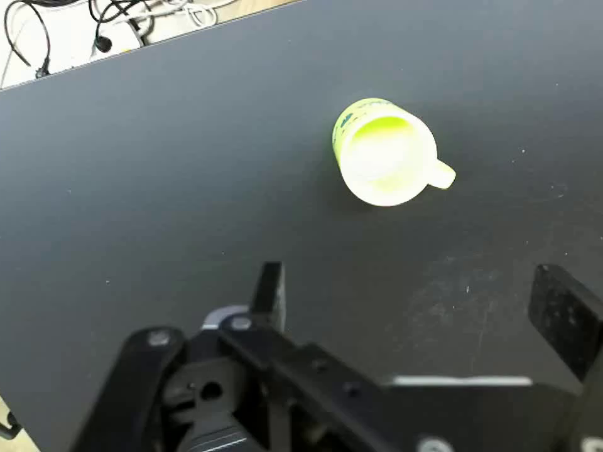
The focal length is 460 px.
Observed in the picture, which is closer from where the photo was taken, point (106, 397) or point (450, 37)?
point (106, 397)

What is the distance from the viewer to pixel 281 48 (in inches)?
17.99

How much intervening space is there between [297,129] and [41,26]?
3.096ft

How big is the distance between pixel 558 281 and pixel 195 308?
484mm

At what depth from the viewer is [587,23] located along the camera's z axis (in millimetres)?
455

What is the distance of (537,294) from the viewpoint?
0.511 ft

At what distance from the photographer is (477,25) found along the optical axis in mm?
453

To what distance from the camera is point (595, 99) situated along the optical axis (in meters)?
0.48

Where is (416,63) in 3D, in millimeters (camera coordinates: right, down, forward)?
(117, -166, 465)

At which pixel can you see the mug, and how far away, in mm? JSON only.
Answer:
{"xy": [385, 154], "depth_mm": 462}

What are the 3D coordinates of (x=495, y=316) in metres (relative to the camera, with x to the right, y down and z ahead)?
(0.253, 0.118, 0.589)

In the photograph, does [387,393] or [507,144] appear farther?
[507,144]

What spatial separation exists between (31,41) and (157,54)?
88.2cm

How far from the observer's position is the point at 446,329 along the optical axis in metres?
0.59

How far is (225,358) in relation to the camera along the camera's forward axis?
0.368 ft

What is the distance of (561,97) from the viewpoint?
48.2 cm

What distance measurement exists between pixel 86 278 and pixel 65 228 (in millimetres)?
65

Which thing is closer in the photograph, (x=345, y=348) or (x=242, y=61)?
(x=242, y=61)
